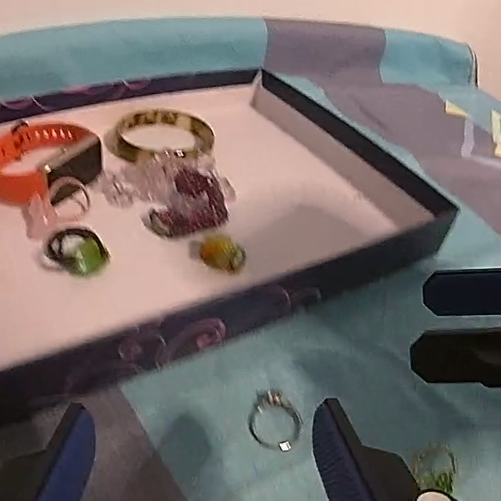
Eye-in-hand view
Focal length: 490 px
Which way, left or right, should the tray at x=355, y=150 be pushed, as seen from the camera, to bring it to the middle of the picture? left
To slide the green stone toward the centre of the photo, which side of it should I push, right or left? left
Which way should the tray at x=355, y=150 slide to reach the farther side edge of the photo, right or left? left
